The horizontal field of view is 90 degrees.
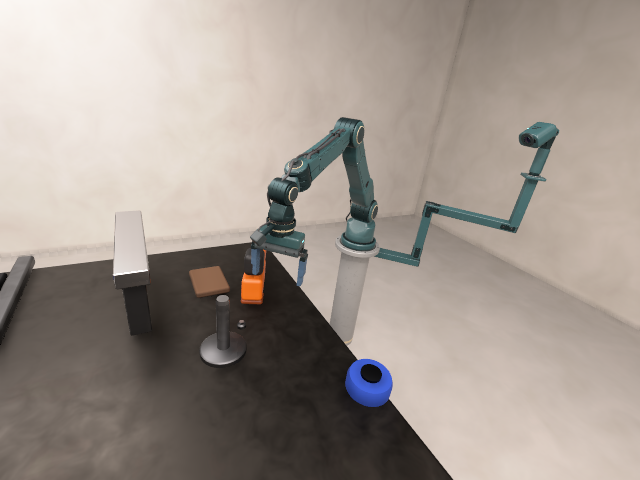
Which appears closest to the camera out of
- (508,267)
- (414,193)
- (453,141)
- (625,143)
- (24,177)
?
(24,177)

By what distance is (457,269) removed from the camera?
124.26 inches

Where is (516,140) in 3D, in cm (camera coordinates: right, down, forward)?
(198.6, -100.6, 321.6)

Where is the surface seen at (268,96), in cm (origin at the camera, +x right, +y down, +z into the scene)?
(-46.7, -130.2, 288.7)

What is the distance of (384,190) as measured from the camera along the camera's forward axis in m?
4.069

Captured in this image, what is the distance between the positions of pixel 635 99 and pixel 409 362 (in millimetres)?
2649

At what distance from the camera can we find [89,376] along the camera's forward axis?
67.0cm

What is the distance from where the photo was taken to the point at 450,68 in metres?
3.742

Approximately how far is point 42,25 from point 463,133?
3842 millimetres

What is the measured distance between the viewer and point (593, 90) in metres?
2.642

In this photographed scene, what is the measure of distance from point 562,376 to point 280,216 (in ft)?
7.435

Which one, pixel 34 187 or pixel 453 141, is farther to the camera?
pixel 453 141

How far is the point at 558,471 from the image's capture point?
4.796 feet

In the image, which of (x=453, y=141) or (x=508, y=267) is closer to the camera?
(x=508, y=267)

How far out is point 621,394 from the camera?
192.9 cm

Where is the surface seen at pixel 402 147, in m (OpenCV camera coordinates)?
(1.013, -1.136, 3.906)

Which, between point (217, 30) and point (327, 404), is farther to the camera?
point (217, 30)

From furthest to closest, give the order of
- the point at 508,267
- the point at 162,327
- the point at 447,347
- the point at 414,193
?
1. the point at 414,193
2. the point at 508,267
3. the point at 447,347
4. the point at 162,327

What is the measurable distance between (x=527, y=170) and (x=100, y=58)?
148.14 inches

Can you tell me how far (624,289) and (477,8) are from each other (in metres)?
3.101

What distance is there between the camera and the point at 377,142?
369.2 centimetres

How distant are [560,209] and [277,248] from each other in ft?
10.559

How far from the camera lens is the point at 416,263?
48.79 inches
